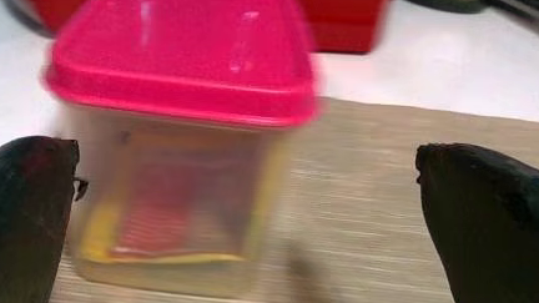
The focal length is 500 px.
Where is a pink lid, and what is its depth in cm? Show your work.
Pixel: (215, 41)
Opposite edges: (61, 31), (309, 60)
Span in pixels = sqrt((309 - 61)^2 + (60 - 31)^2) = 250 px
Real span: about 7.1 cm
Depth = focal length * real span / span in pixels = 500 * 7.1 / 250 = 14.2 cm
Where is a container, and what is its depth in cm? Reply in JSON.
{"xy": [181, 72], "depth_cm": 12.6}
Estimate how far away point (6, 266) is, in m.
0.07
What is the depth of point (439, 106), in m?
0.29
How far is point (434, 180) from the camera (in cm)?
9.6
